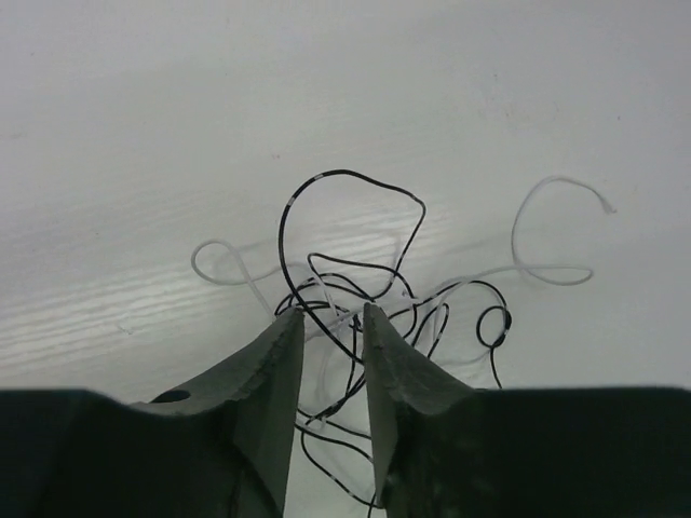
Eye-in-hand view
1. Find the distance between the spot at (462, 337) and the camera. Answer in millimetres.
224 mm
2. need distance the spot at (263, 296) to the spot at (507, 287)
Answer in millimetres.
129 mm
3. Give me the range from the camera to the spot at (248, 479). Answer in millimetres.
69 mm
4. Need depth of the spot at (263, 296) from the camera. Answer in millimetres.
211 mm
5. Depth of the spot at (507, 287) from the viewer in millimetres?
230 mm
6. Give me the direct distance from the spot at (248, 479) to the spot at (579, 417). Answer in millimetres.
55 mm
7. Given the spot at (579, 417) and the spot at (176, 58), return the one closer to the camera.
The spot at (579, 417)
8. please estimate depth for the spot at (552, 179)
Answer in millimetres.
239 mm
